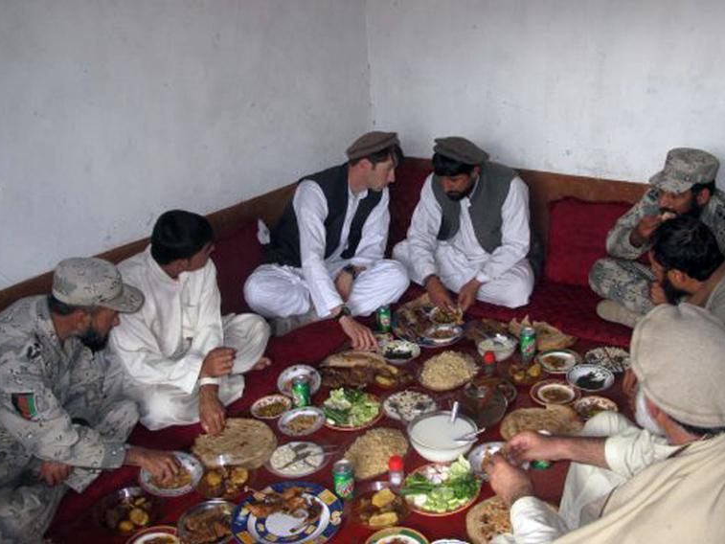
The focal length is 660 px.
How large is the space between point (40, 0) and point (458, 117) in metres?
3.11

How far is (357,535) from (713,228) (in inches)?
109

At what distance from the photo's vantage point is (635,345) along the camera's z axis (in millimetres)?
1806

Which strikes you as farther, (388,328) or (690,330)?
(388,328)

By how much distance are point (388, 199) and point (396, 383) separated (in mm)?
1601

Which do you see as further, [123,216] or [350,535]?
[123,216]

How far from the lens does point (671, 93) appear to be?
4381 mm

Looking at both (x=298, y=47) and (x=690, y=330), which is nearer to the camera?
(x=690, y=330)

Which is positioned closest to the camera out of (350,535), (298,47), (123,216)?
(350,535)

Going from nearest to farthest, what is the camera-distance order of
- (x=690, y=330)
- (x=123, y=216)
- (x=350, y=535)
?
(x=690, y=330)
(x=350, y=535)
(x=123, y=216)

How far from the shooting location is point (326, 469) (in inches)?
123

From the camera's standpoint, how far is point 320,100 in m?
5.39

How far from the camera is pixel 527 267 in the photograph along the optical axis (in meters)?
4.62

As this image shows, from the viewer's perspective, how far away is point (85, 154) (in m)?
3.74

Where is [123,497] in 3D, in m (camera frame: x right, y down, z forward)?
(-1.05, 0.99, 2.93)

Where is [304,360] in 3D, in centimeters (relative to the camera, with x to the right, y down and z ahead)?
(-35, 54, 404)

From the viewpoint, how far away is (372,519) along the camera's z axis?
2680 mm

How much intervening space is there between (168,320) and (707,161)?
126 inches

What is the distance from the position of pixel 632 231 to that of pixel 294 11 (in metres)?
2.92

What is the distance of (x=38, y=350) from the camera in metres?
2.77

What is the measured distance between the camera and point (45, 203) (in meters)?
3.59

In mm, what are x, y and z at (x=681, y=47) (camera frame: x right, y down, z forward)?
(2078, -1463, 4263)

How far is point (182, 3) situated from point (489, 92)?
92.6 inches
